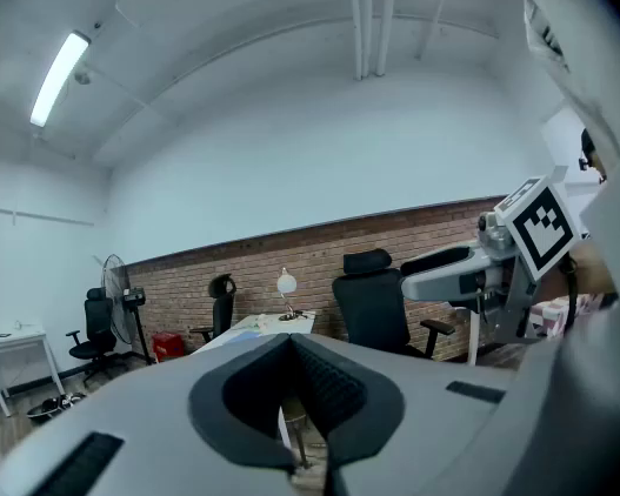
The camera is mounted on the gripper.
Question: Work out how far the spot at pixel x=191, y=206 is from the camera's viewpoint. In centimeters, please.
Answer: It's 146.3cm away.

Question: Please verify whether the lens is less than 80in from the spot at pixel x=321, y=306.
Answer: yes

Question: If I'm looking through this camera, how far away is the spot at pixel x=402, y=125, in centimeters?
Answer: 124.7cm or so.

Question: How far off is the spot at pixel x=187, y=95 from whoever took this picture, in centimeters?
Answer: Somewhere near 130.3cm.

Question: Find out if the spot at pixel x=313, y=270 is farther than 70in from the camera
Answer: no

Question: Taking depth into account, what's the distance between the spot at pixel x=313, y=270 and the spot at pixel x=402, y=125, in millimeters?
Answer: Just about 1453mm.

